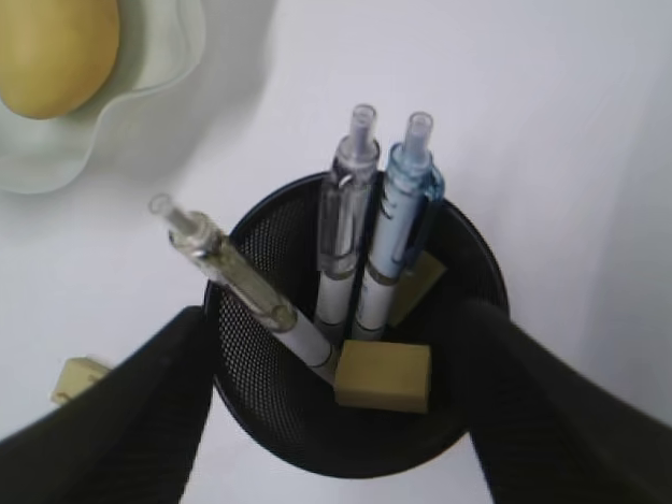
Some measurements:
(1) Where along the depth axis is the spot at pixel (x=387, y=494), counting from the camera?
(A) 22 cm
(B) 43 cm
Solution: (A) 22 cm
(2) Range to the spot at pixel (x=172, y=113)?
(A) 12 cm
(B) 26 cm
Solution: (B) 26 cm
(3) What distance is the spot at pixel (x=513, y=258) from the camera at?
(A) 40 cm
(B) 22 cm
(C) 135 cm
(D) 74 cm
Solution: (B) 22 cm
(4) Depth reading at the spot at pixel (x=241, y=477)?
(A) 36 cm
(B) 23 cm
Solution: (B) 23 cm
(5) Work out how far the spot at pixel (x=328, y=320) is from the camera's viewpoint.
(A) 10 cm
(B) 35 cm
(C) 67 cm
(D) 18 cm
Solution: (D) 18 cm
(6) Check: the spot at pixel (x=270, y=181) nearer than 13 cm to camera?
(A) Yes
(B) No
Solution: (B) No
